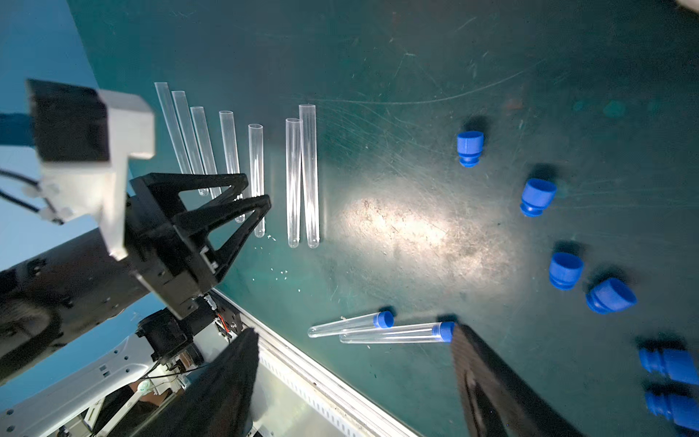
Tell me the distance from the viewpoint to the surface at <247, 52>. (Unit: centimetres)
25.6
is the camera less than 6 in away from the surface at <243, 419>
Yep.
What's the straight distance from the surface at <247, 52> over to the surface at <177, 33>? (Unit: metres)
0.136
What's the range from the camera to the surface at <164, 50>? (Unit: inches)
13.4
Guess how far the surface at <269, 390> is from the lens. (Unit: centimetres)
55.3
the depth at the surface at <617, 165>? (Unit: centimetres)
13.4
